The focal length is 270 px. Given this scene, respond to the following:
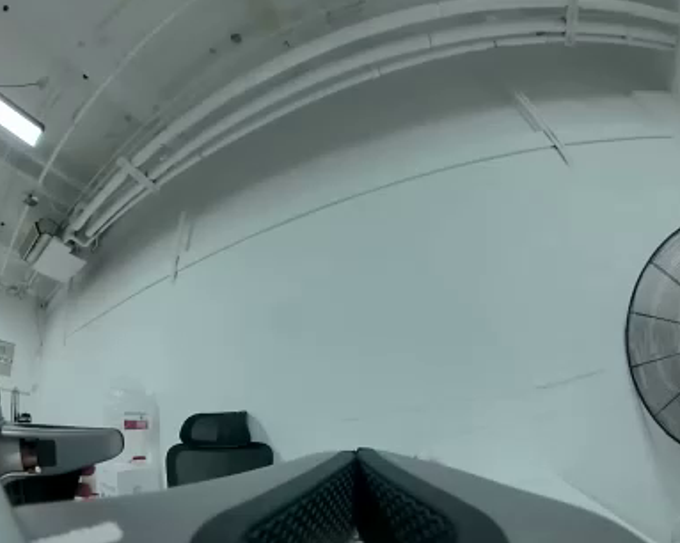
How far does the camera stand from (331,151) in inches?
67.53

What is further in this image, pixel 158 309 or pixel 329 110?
pixel 329 110

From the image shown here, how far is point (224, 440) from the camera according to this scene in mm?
985

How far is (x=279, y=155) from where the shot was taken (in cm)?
193.9

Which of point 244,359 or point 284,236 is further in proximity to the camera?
point 284,236

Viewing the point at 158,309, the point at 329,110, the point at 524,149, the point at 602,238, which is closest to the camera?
the point at 602,238

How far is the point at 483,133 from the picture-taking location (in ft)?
4.384

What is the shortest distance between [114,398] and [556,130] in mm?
2883

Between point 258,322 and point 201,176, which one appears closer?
point 258,322

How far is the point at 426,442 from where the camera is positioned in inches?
30.67

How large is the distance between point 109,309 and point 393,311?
104.17 inches

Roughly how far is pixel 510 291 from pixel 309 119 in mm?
1884

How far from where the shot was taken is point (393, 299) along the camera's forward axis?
1082mm

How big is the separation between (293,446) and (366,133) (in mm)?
1786

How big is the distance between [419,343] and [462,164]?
92.1 centimetres

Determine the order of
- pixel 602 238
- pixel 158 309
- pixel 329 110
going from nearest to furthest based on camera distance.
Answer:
pixel 602 238
pixel 158 309
pixel 329 110

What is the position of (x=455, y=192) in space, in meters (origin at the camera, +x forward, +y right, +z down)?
(1.204, 0.531, -0.384)

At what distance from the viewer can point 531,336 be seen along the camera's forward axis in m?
0.808

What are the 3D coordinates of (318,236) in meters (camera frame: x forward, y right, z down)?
(1.394, -0.109, -0.179)

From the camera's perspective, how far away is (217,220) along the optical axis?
187.5 cm

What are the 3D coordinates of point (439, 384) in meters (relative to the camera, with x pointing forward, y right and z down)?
(0.861, 0.356, 0.395)

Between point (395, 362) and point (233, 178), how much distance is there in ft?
6.090

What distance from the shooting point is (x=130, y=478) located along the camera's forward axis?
1.014 meters
